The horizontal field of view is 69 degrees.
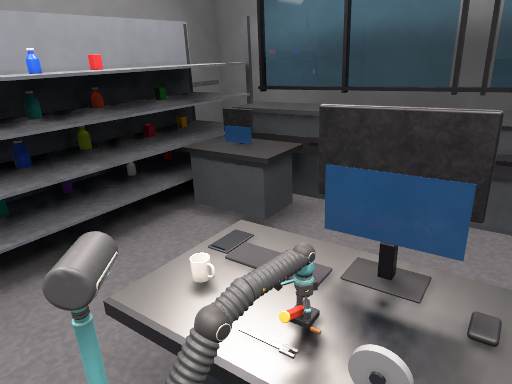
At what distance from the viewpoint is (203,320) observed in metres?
1.00

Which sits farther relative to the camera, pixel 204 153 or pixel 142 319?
pixel 204 153

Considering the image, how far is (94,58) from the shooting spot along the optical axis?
3.94m

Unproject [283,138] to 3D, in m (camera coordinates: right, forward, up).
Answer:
(0.328, 4.433, 0.638)

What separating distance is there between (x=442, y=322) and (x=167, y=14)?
5.71 m

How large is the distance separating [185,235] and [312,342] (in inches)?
103.18

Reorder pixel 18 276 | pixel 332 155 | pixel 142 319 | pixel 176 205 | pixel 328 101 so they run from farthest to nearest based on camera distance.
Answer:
pixel 328 101
pixel 176 205
pixel 18 276
pixel 332 155
pixel 142 319

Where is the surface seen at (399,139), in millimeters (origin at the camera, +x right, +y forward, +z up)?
(513, 1329, 188)

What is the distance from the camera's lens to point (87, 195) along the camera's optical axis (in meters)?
3.87

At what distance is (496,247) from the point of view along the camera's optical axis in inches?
126.45

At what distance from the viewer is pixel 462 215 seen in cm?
127.9

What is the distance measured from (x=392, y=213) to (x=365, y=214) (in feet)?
0.35

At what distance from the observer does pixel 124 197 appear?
375.8cm

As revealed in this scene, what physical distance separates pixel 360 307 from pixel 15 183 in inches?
113.57

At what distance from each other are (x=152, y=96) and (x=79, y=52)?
1088 mm

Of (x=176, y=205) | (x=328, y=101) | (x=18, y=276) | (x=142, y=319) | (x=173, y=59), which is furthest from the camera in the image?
(x=328, y=101)

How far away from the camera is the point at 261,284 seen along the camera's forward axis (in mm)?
1088

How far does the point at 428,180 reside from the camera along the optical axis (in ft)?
4.29

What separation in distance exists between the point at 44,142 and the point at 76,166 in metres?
0.87

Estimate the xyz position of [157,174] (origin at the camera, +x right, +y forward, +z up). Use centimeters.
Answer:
(-118.5, 447.3, 21.1)

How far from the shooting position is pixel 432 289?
147.4 cm

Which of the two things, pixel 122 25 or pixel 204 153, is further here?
pixel 122 25
